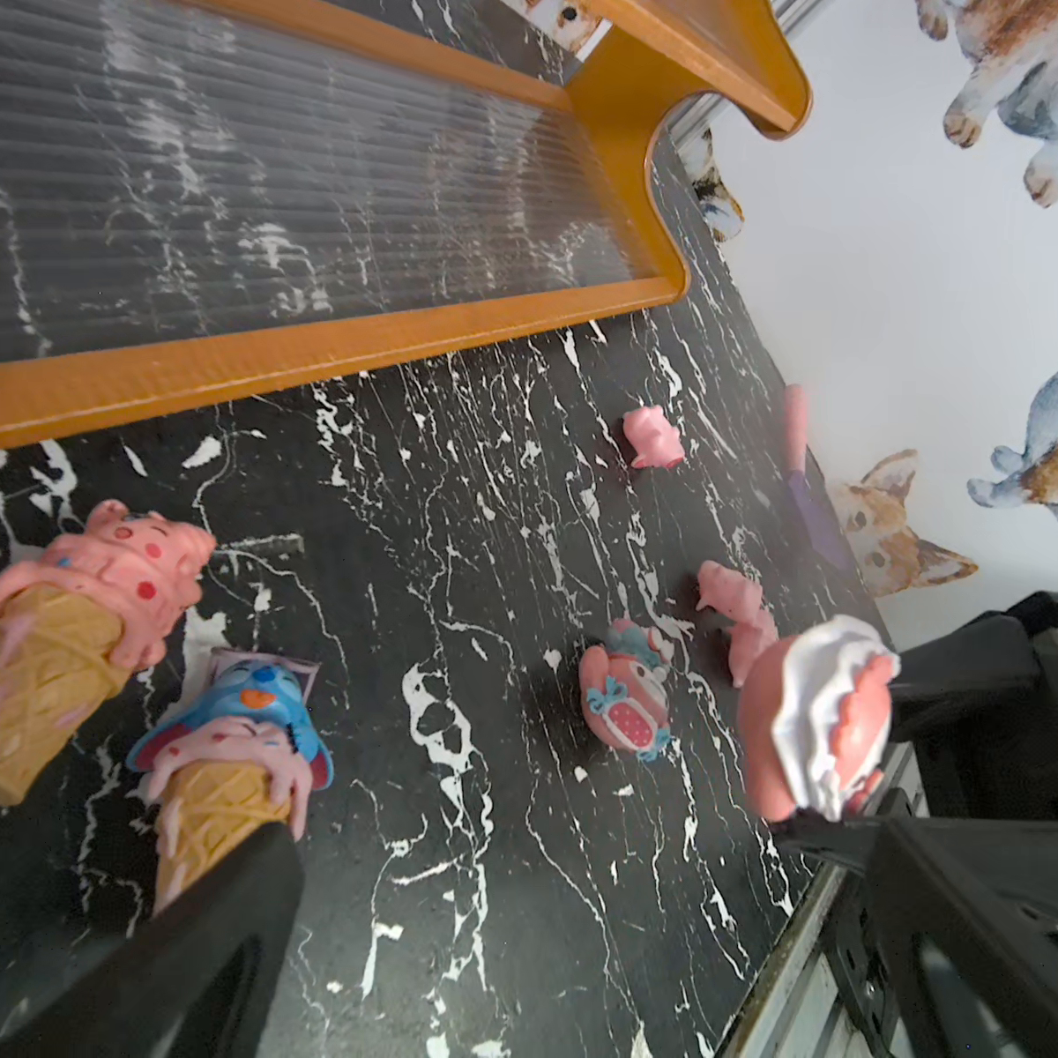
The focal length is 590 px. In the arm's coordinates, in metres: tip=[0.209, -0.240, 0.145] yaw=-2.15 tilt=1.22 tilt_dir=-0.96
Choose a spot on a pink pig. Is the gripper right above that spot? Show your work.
Pink pig: pixel (132, 563)
Spot straight below the gripper: (261, 892)
Offset right in the image ≈ -0.064 m
Offset up in the image ≈ 0.065 m
Image right, in the arm's axes = (cos(yaw), sin(yaw)) = (cos(-2.15), sin(-2.15)) = (-0.547, -0.837)
Image up, in the arm's axes = (-sin(yaw), cos(yaw)) = (0.837, -0.547)
Move = offset right * image right + offset up * image up = -0.064 * (-0.547, -0.837) + 0.065 * (0.837, -0.547) = (0.089, 0.018) m
Target = tip + move = (0.209, -0.240) + (0.089, 0.018) = (0.298, -0.222) m
Length of the move = sqrt(0.089^2 + 0.018^2) = 0.091 m
Lined up (within 0.02 m)? 0.091 >= 0.02, so no
